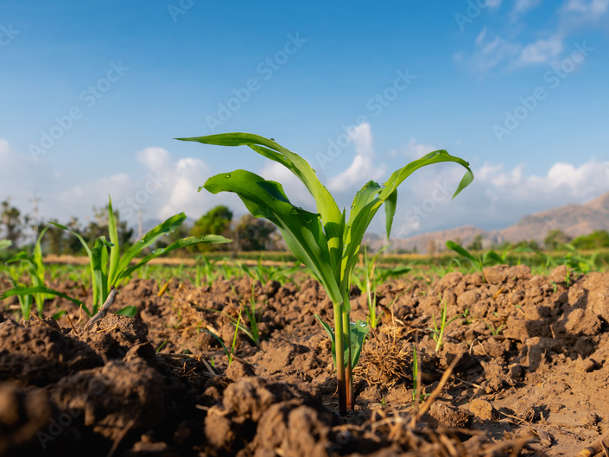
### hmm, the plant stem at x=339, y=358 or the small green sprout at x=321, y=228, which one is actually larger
The small green sprout is physically larger.

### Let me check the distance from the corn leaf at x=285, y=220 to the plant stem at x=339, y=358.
Approximately 13.0 cm.

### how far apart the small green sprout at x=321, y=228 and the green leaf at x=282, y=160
Somewhere around 6.9 cm.

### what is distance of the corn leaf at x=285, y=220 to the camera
46.0 cm.

